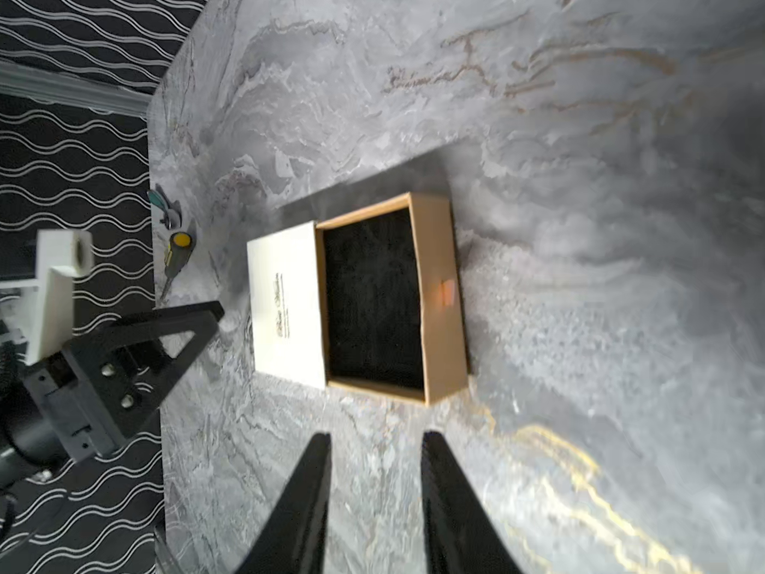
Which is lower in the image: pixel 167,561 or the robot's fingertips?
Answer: In the image, pixel 167,561 appears lower than the robot's fingertips.
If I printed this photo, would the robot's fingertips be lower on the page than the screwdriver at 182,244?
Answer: Yes.
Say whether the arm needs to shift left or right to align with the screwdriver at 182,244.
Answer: For the screwdriver at 182,244, it's left.
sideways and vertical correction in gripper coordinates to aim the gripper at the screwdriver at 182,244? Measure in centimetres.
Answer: Move the gripper 25.3 cm left and 11.8 cm down.
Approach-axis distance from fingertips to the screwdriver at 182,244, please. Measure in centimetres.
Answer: Roughly 35.3 cm.
